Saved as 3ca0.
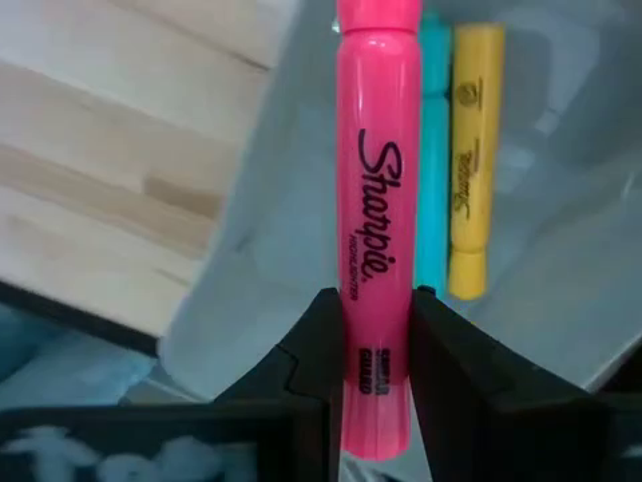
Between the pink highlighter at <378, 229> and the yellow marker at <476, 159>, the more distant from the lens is the yellow marker.
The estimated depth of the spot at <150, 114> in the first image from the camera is 20.9 centimeters.
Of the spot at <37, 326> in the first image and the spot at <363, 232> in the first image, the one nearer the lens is the spot at <363, 232> in the first image.
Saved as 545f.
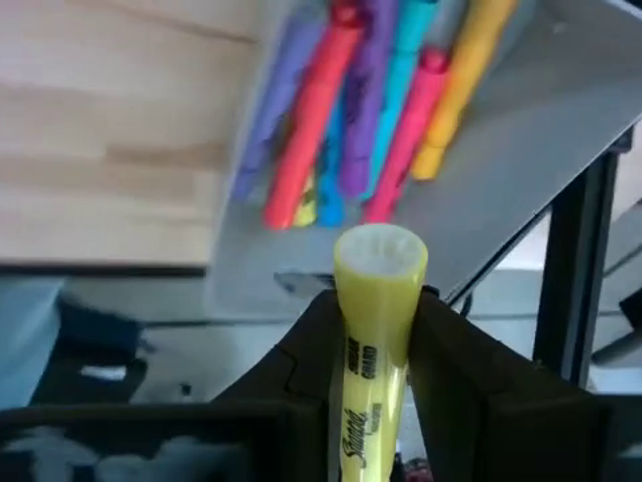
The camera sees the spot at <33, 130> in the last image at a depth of 21.9 centimeters.
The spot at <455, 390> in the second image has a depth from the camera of 7.2 centimeters.
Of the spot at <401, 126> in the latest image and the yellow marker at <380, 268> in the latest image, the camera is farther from the spot at <401, 126> in the latest image.
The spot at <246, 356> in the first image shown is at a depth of 19.2 centimeters.
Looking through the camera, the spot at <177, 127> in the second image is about 23.0 centimeters away.
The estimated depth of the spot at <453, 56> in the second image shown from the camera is 20.2 centimeters.
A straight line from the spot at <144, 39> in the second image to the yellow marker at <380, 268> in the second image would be 16.6 centimeters long.
